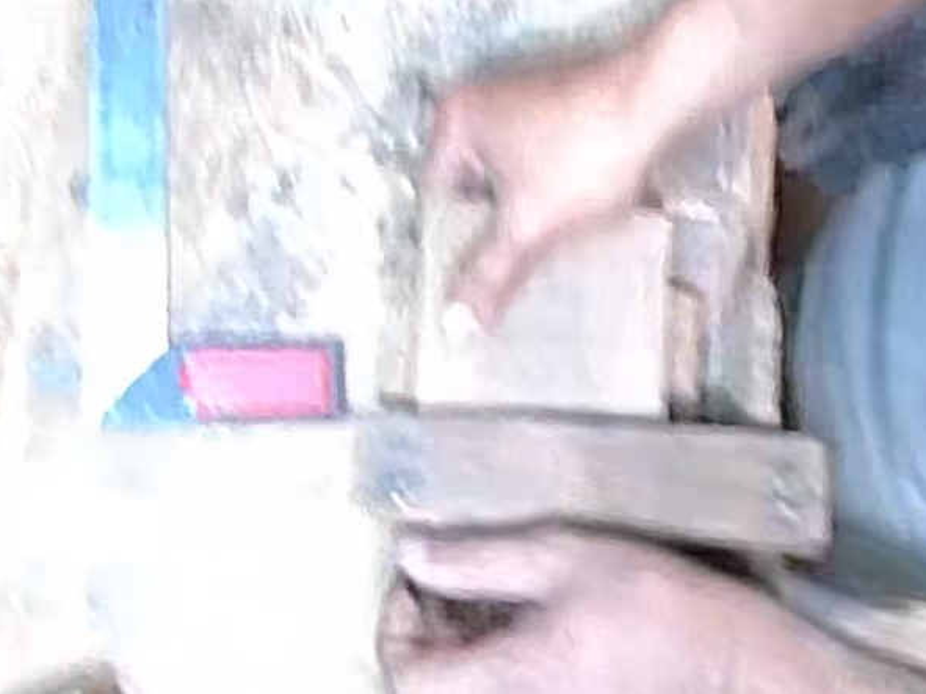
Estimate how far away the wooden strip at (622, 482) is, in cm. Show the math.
Edges: (353, 458), (831, 497)
Real size ≈ 19.4 cm
Size in the image = √((831 − 353)² + (497 − 458)²) = 480 px
Focal length ≈ 1220 px
Distance from the camera = focal length × real size ÷ size in the image = 1220 × 19.4 ÷ 480 = 49.3 cm
